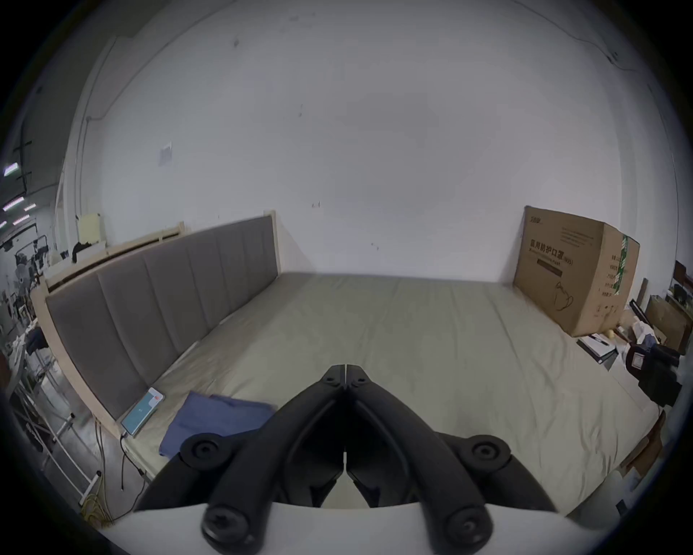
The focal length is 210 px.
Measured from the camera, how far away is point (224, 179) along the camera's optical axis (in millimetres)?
1080

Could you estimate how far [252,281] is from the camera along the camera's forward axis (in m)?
0.912

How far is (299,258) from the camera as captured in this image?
1.207 meters

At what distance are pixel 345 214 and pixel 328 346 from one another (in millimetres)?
735

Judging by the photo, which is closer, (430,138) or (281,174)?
(430,138)

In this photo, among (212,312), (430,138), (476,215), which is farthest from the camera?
(476,215)

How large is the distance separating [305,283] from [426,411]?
2.755ft

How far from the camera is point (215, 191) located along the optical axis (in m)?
1.115

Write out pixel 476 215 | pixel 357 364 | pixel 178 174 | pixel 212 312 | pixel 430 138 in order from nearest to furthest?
pixel 357 364 < pixel 212 312 < pixel 430 138 < pixel 476 215 < pixel 178 174

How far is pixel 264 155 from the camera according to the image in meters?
1.001

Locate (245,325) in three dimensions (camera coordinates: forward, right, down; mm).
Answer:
(693, -377, 173)

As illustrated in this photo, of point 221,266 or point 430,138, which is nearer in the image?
point 221,266

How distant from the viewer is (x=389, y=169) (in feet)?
3.128

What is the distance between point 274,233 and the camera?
3.719ft

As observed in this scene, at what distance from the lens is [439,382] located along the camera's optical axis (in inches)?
17.47

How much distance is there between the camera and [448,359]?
51.7cm

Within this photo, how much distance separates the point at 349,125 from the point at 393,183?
39.5 cm

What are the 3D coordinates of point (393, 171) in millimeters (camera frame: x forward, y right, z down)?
(953, 243, -553)

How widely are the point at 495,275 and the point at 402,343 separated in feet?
2.939

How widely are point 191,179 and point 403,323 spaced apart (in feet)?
5.411

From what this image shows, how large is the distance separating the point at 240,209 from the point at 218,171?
1.071 ft

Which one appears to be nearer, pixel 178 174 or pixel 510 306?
pixel 510 306

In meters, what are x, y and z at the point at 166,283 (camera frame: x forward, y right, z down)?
(0.453, -0.531, 0.016)
